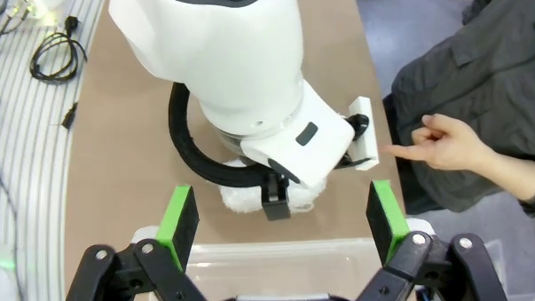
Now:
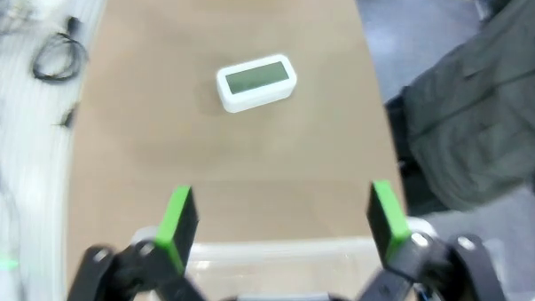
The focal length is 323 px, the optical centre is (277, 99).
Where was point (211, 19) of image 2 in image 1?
hidden
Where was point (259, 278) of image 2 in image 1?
[259, 280]
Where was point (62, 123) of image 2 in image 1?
[60, 123]
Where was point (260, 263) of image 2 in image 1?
[260, 264]
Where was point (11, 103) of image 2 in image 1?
[10, 103]
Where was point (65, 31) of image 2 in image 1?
[62, 30]
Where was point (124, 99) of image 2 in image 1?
[123, 99]
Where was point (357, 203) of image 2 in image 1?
[358, 204]
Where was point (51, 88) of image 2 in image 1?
[49, 87]
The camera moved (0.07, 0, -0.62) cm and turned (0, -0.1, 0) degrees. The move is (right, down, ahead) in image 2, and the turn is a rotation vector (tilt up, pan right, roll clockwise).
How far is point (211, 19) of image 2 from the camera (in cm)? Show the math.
In image 1: hidden, so can't triangulate
Depth by eye ~ 66.3 cm
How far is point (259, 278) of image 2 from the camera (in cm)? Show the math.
In image 1: (259, 280)
Lens distortion: too large to triangulate
Depth by eye ~ 44.7 cm
